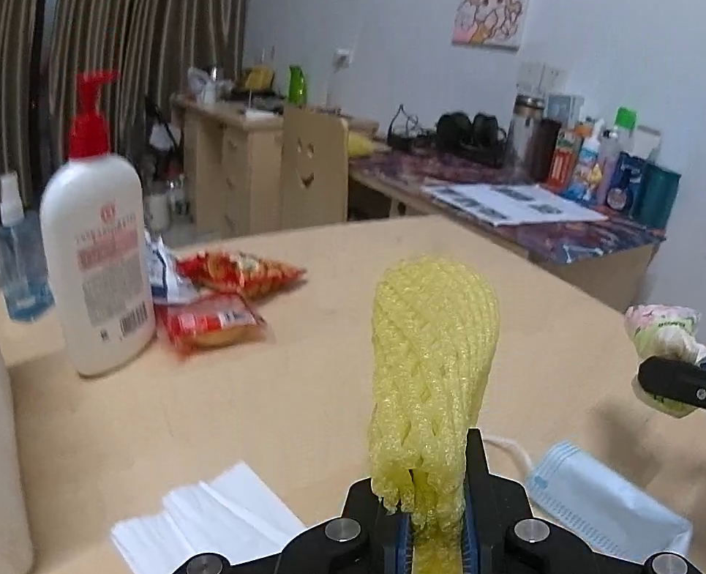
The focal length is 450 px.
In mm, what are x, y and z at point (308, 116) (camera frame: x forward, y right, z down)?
(977, -112, -388)

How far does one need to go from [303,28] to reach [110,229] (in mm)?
2430

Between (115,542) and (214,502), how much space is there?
5.5 cm

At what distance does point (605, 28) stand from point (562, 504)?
3.872ft

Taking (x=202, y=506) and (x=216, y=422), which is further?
(x=216, y=422)

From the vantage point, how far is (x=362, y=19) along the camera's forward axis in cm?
175.8

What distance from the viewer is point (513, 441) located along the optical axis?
10.17 inches

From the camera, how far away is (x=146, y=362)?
0.301m

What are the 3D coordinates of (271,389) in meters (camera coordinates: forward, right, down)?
(0.289, -0.055, 0.066)

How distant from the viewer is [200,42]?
2.943m

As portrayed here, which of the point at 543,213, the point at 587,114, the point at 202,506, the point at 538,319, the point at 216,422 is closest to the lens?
the point at 202,506

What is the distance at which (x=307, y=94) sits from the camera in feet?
7.408

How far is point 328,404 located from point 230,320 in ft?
0.319

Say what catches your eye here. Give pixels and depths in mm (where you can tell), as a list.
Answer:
- lotion bottle [99, 249]: 250 mm
- blue face mask [607, 501]: 170 mm
- counter [300, 403]: 280 mm
- small spray bottle [18, 263]

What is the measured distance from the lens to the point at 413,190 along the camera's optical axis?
2.567ft

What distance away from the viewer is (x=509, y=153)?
1031 mm

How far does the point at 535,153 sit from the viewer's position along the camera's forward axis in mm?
1022

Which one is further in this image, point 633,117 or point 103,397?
point 633,117
